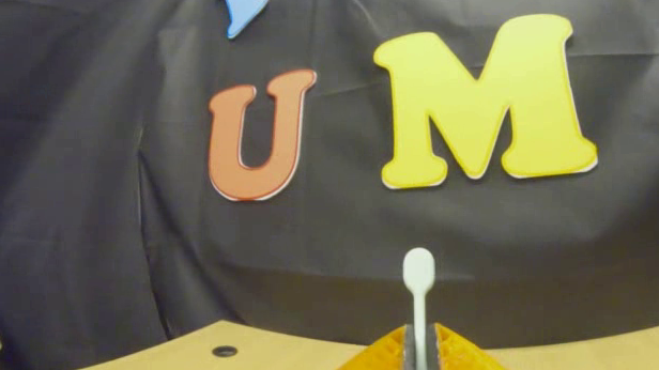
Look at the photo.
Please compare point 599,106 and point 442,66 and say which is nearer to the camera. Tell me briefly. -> Looks like point 599,106.
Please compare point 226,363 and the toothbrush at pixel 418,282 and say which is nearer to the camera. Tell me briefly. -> Looks like the toothbrush at pixel 418,282.
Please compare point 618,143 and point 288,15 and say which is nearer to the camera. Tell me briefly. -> Looks like point 618,143.
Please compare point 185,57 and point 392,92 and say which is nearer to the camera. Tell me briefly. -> Looks like point 392,92.
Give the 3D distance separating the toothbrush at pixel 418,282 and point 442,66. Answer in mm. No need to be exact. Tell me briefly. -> Somewhere around 507 mm.
